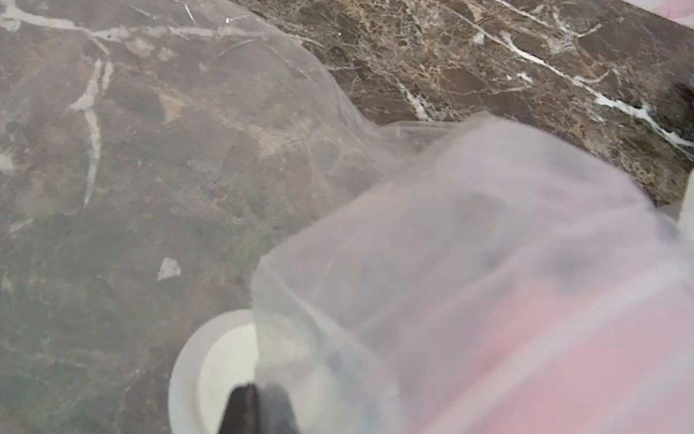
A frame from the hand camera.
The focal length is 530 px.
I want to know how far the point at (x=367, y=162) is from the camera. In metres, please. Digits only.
0.29
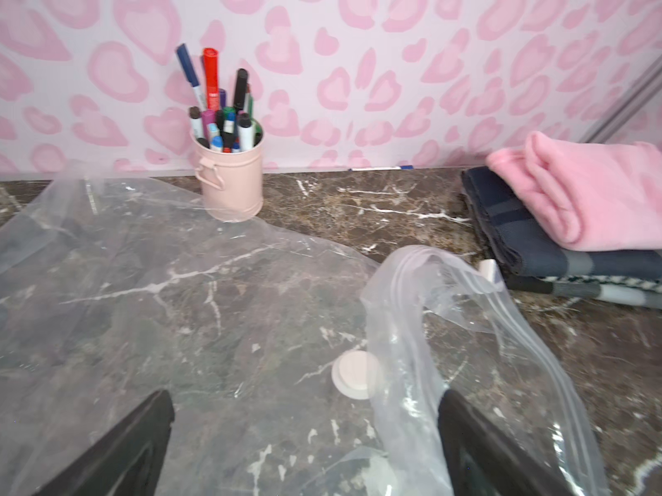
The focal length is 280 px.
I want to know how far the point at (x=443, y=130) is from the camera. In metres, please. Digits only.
0.58
